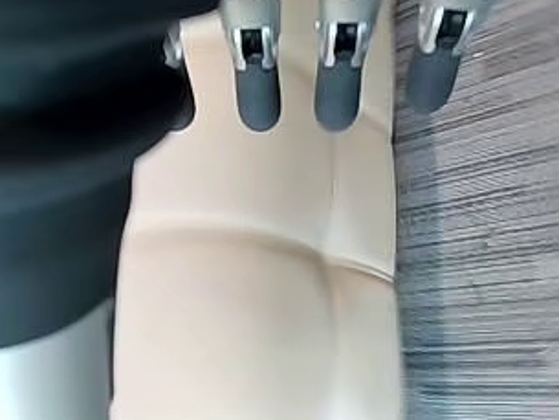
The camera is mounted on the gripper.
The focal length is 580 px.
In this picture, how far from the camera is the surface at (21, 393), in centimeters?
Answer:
The camera is 6.0 cm from the surface at (21, 393).
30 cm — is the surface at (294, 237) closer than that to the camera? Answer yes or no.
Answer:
No
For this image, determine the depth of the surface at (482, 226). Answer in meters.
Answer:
Depth: 0.726 m.
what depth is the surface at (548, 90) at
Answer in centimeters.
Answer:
It's 72.2 cm away.
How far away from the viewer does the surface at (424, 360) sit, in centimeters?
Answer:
Maybe 72.7 cm.
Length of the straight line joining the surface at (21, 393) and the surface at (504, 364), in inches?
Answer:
Estimated: 27.4 in.
